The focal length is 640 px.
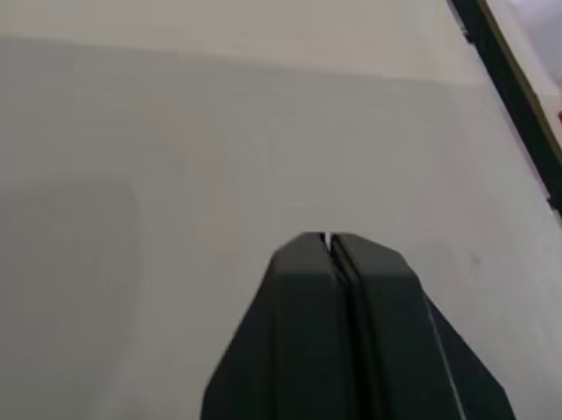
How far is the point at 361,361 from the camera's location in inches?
2.67

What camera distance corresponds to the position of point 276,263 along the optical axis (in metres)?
0.082

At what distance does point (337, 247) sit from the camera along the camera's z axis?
3.55 inches

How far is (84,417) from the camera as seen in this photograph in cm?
9.8

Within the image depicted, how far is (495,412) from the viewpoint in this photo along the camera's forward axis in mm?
64

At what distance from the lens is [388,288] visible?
72mm

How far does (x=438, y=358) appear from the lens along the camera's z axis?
0.222 feet

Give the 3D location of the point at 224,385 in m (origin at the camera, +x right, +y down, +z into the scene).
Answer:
(-0.006, 0.019, 0.068)

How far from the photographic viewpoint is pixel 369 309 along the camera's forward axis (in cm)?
7.0

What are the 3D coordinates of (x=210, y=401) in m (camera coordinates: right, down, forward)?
(-0.007, 0.020, 0.067)

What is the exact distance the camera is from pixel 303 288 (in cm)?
7.5
